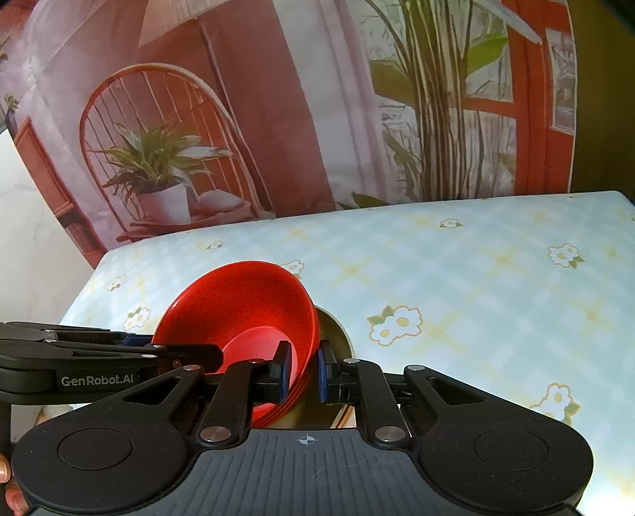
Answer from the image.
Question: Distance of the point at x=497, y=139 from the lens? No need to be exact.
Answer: 0.30 m

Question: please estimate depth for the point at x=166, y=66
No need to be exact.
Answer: 0.33 m

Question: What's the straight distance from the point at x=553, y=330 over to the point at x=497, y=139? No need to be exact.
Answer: 0.27 m

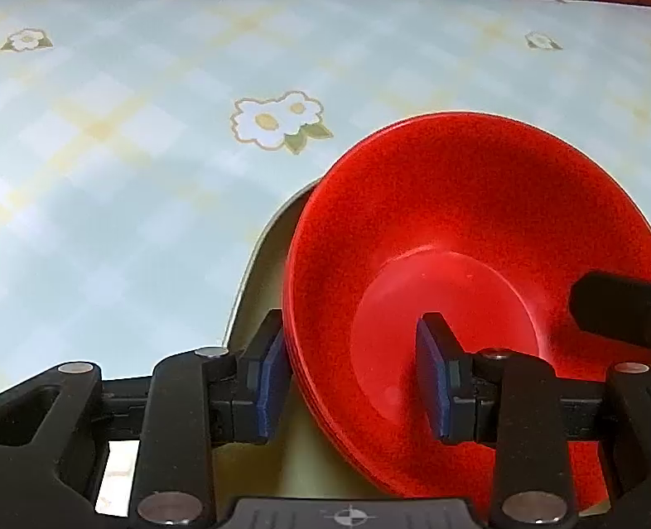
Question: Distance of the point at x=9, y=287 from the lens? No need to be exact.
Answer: 0.20 m

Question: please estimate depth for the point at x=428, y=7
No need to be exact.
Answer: 0.35 m

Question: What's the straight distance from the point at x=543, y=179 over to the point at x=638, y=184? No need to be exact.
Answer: 0.14 m

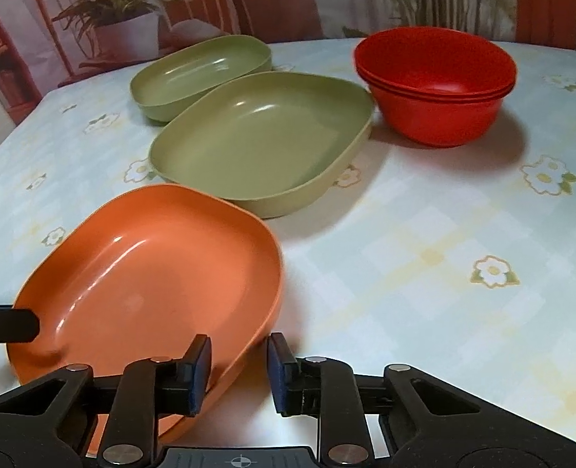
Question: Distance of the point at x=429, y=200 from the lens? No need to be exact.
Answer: 0.23 m

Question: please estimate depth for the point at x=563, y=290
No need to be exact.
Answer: 0.16 m

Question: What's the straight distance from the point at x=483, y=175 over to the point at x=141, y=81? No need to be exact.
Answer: 0.36 m

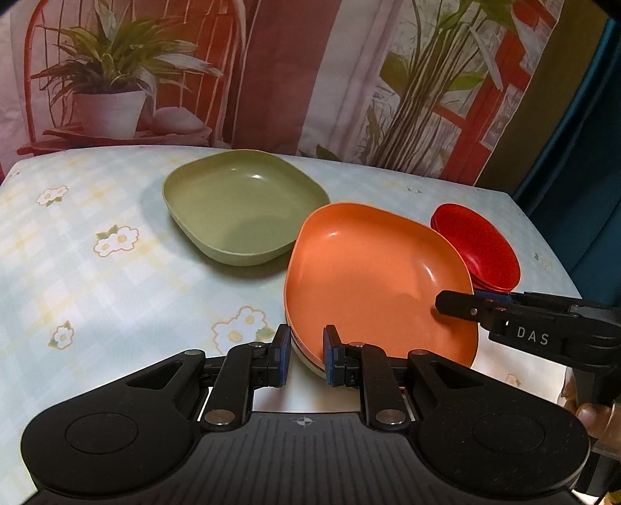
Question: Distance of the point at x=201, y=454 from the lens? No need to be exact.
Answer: 0.05 m

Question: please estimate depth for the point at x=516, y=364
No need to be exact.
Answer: 0.22 m

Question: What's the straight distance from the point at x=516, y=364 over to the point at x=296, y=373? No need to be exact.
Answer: 0.22 m

